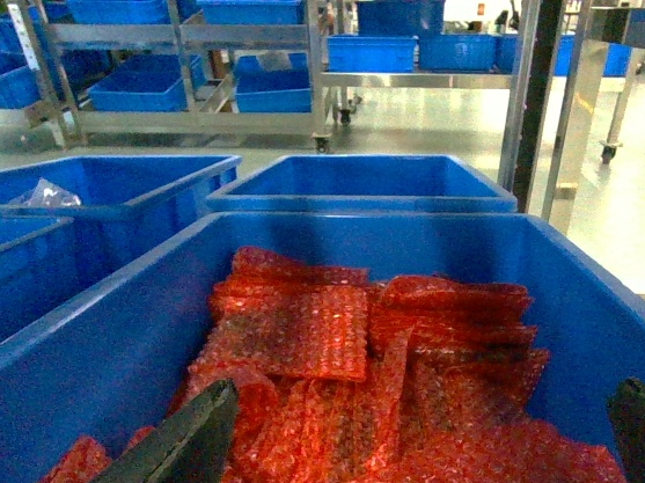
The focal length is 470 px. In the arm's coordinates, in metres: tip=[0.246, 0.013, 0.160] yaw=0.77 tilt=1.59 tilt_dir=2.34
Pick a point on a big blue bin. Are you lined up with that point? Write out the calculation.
Big blue bin: at (96, 370)
Spot straight below the gripper: below the picture
Error right in the picture ≈ -0.183 m
Error up in the picture ≈ 0.139 m
Picture right, in the arm's axes = (cos(yaw), sin(yaw)) = (cos(0.77), sin(0.77)) = (0.718, 0.696)
Picture up, in the arm's axes = (-sin(yaw), cos(yaw)) = (-0.696, 0.718)
Move = error right · picture right + error up · picture up = -0.183 · (0.718, 0.696) + 0.139 · (-0.696, 0.718) = (-0.228, -0.028) m
Target = tip + move = (0.246, 0.013) + (-0.228, -0.028) = (0.018, -0.015) m
Distance to move = √((-0.228)² + (-0.028)²) = 0.230 m
Lined up (within 0.02 m)? 0.230 ≥ 0.02, so no
